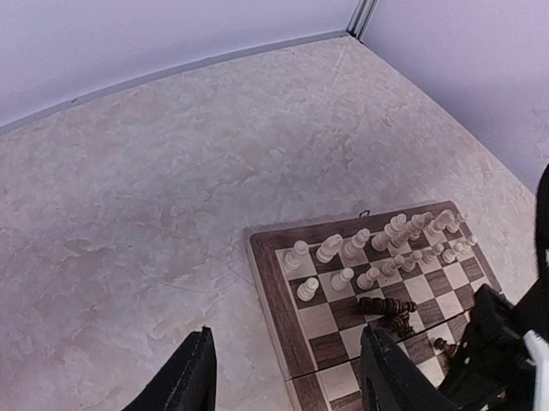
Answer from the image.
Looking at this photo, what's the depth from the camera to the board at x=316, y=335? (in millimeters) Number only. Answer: 290
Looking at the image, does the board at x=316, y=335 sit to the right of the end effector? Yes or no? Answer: yes
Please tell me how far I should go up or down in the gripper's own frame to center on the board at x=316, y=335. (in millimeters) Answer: down by 170
